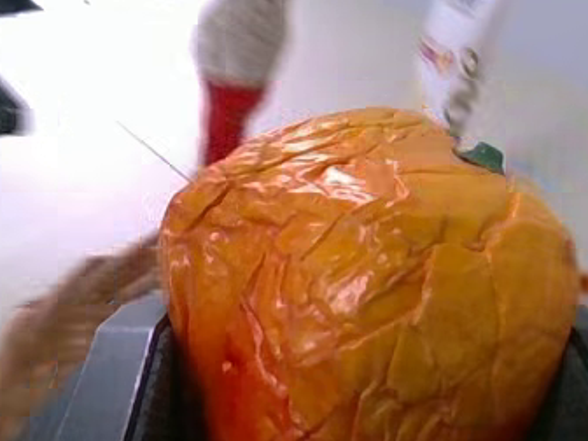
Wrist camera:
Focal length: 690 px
The range from the camera to the surface at (249, 223) is 7.9 cm.
The depth of the surface at (109, 179) is 43.5 cm.
Checking the surface at (469, 90) against the surface at (485, 268), the one with less depth is the surface at (485, 268).
The range from the camera to the surface at (202, 249) is 8.1 cm.
From the lens, the surface at (497, 343) is about 7.0 cm away.
